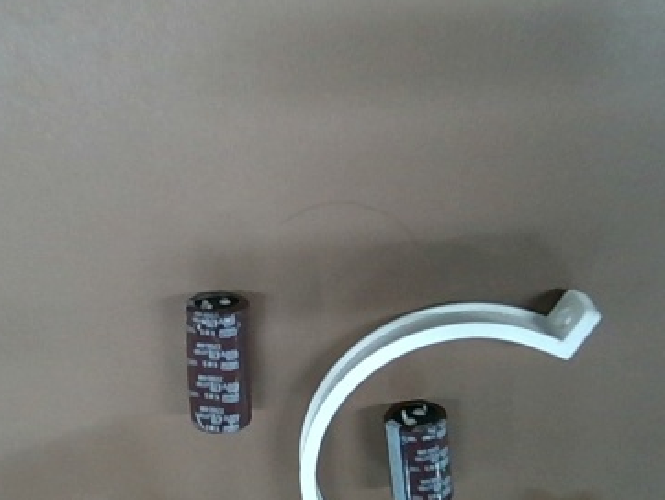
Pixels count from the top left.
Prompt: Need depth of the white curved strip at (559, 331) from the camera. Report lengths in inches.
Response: The distance between the camera and the white curved strip at (559, 331) comes out to 12.7 inches.

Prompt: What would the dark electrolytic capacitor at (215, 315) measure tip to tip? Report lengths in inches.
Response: Physically, the dark electrolytic capacitor at (215, 315) is about 2.6 inches in length.

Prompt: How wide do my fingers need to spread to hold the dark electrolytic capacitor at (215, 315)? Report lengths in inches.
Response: Measured across, the dark electrolytic capacitor at (215, 315) comes to 1.0 inches.

